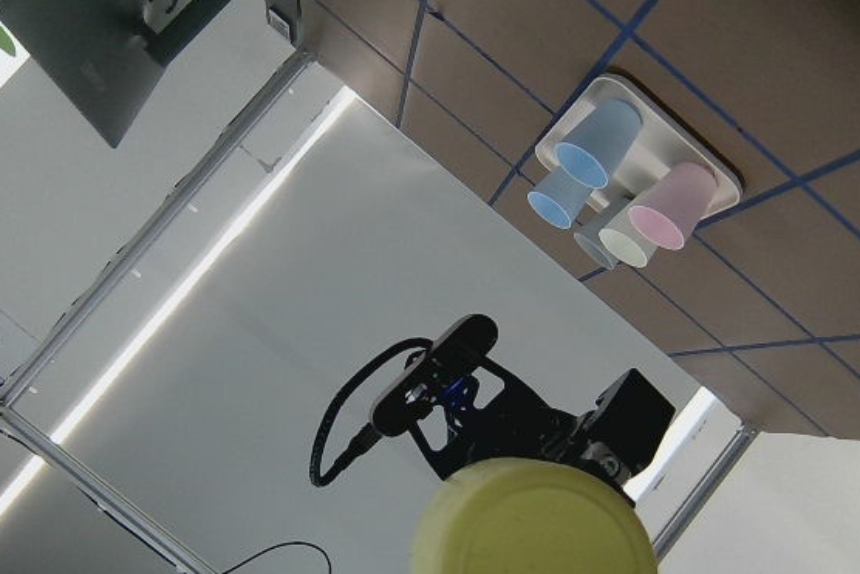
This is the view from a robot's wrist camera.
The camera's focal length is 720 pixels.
Give me the width of the blue cup at (594, 147), please. Report lengths in millimeters.
Around 65 mm across.
